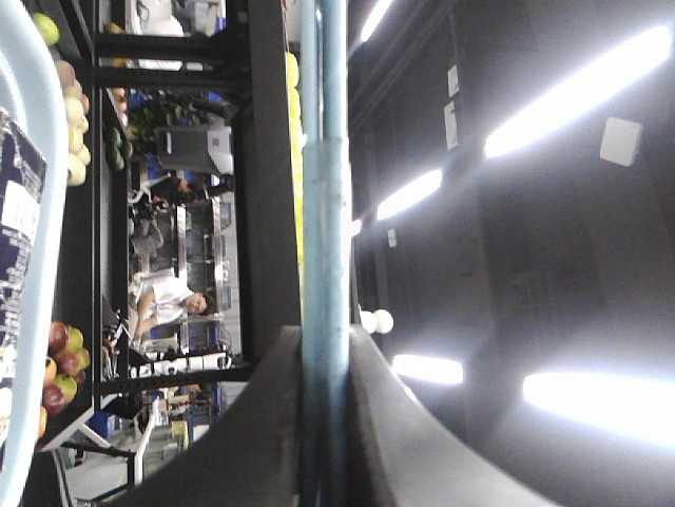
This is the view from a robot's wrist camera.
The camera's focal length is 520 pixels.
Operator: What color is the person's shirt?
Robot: The person's shirt is white.
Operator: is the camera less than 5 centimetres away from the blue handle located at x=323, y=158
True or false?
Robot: False.
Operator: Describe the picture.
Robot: A sideways view shows a light blue handle in front of dark shelves of round fruit, with a person in the background and bright lights on a dark ceiling.
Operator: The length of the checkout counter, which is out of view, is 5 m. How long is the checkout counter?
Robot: 5 m long
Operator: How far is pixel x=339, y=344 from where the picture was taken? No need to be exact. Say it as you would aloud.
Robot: Ten centimetres.
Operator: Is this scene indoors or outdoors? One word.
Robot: Indoors
